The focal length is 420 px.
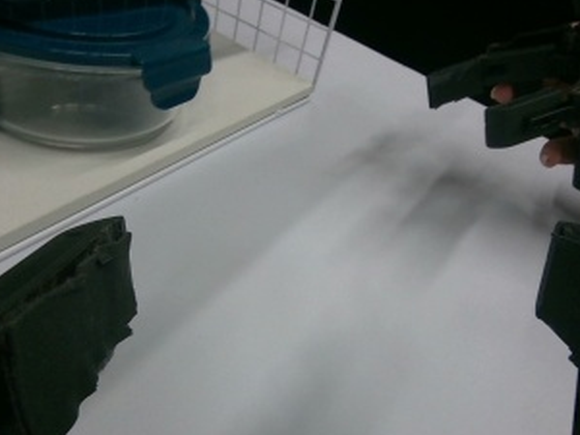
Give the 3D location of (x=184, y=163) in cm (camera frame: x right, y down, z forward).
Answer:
(-7.1, -3.6, 28.3)

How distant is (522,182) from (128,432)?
0.38 meters

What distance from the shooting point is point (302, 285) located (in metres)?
0.23

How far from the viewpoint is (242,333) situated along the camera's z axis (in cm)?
20.3

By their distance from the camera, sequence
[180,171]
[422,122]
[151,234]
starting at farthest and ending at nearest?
[422,122] > [180,171] > [151,234]

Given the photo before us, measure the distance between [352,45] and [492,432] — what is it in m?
0.47

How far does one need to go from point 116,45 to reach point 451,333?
0.770 ft

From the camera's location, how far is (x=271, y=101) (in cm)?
34.9

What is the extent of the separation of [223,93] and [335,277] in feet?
0.60

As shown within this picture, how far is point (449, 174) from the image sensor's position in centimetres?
36.3

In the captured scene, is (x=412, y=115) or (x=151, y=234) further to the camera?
(x=412, y=115)

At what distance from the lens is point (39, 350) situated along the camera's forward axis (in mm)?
66

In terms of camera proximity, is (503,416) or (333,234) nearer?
(503,416)

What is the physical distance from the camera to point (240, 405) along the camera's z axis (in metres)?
0.18

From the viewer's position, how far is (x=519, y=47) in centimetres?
29.0

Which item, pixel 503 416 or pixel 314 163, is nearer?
pixel 503 416

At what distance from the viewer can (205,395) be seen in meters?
0.18

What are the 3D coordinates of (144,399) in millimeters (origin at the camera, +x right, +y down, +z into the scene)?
(-60, 74, 171)

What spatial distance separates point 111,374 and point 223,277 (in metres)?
0.07

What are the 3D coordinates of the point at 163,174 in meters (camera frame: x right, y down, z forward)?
(-0.081, -0.027, 0.269)

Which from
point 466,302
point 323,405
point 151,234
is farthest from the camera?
point 466,302

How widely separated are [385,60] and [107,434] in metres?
0.50

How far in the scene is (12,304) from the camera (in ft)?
0.20
